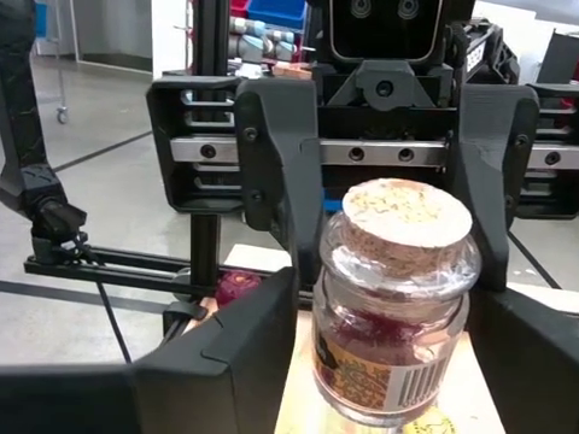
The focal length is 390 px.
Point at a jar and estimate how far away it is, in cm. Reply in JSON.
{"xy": [395, 285], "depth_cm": 8.2}
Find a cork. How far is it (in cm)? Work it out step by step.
Location: (408, 222)
Edges: (344, 226), (469, 231)
Size in the image = √((469 - 344)² + (231 - 226)²) = 125 px
Actual size ≈ 2.8 cm
Depth = focal length × actual size / size in the image = 390 × 2.8 / 125 = 8.7 cm
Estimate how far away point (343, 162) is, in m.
0.160
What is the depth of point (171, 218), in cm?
246.3
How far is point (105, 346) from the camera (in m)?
1.457
